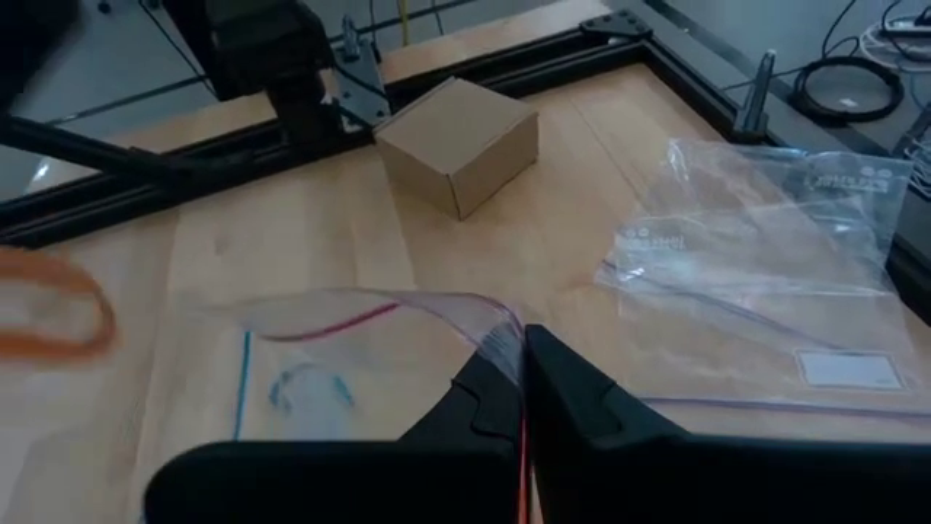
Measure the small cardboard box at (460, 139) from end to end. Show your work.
Actual size ≈ 12.4 cm
Endpoints: (403, 186), (510, 99)
Size in the image = √((510 - 403)² + (186 - 99)²) = 138 px
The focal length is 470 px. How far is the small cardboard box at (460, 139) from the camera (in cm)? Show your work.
Distance = focal length · actual size / size in the image = 470 · 12.4 / 138 = 42.2 cm
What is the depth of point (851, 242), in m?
0.319
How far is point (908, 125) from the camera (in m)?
1.379
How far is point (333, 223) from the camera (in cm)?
43.5
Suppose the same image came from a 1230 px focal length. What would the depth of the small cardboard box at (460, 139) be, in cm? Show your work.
Distance = focal length · actual size / size in the image = 1230 · 12.4 / 138 = 110.5 cm
